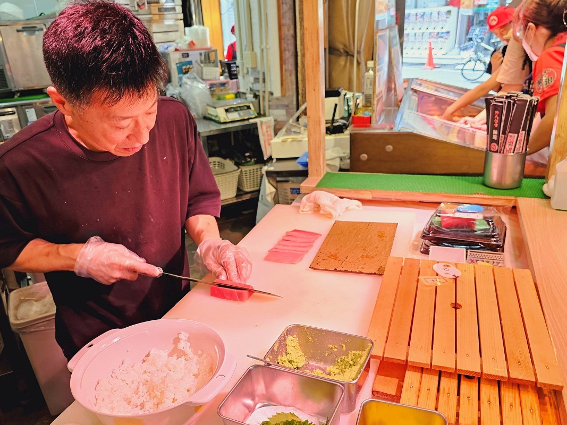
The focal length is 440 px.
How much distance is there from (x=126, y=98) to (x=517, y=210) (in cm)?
160

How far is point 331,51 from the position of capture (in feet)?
12.7

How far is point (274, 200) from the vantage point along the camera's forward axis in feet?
10.2

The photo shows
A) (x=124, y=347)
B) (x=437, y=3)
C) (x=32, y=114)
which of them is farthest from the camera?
(x=32, y=114)

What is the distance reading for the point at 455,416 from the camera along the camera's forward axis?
89cm

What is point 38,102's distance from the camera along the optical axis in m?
5.17

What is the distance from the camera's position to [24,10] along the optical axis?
587 cm

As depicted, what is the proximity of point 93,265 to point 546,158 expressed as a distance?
2.15 metres

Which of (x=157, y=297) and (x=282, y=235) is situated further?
(x=282, y=235)

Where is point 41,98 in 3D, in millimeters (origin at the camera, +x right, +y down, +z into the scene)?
(-2944, -1384, 5262)

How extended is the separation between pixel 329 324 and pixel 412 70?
10.1 ft

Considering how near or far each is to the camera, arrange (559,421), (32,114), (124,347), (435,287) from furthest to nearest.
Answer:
(32,114)
(435,287)
(124,347)
(559,421)

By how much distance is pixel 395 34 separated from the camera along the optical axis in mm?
3160

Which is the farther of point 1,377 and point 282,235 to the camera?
point 1,377

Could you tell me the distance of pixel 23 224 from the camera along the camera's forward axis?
1275 mm

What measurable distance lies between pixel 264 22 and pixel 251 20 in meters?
0.29

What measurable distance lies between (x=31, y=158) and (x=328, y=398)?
100cm

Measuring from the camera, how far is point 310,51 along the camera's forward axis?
2.06 m

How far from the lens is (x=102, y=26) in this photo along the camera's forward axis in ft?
3.30

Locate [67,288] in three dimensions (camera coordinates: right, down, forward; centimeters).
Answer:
(-70, 25, 140)

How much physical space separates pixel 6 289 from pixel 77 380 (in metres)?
1.96

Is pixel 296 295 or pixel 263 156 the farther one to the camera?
pixel 263 156

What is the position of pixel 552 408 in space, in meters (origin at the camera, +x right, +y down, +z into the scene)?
(0.55, 0.40, 0.92)
